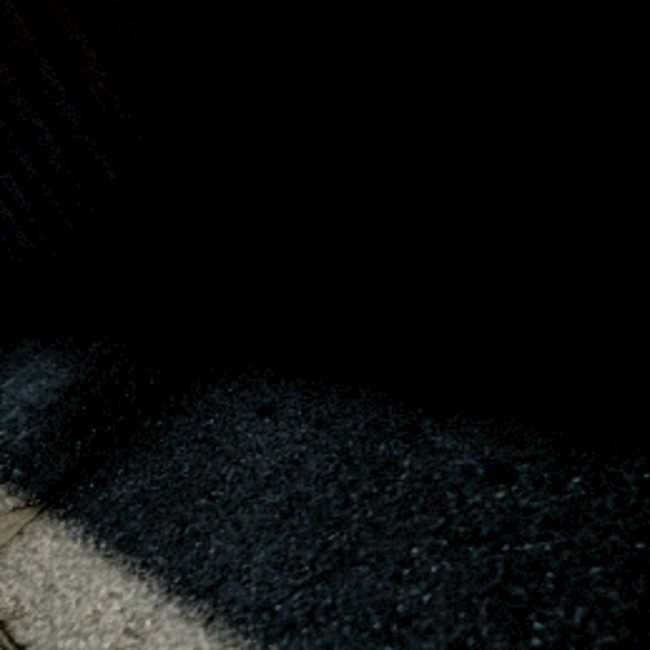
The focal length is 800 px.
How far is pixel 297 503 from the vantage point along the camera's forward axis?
80.7 inches

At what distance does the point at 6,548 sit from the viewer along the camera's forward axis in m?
2.48

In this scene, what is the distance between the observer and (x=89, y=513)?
244 centimetres

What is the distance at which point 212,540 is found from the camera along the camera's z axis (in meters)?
2.06

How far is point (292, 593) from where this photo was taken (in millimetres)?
1783

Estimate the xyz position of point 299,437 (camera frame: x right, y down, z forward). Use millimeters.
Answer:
(-81, 339, 2294)

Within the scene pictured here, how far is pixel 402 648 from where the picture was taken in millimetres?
1535

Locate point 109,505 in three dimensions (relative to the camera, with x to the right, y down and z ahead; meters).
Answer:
(-0.68, 0.58, 2.43)

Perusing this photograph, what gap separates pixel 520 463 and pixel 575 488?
0.52ft

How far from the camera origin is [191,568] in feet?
6.58

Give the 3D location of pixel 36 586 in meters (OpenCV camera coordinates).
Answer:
(-0.85, 0.77, 2.23)

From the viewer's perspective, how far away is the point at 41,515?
8.38 feet

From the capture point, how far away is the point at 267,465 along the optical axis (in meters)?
2.25

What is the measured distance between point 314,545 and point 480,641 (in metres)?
0.52
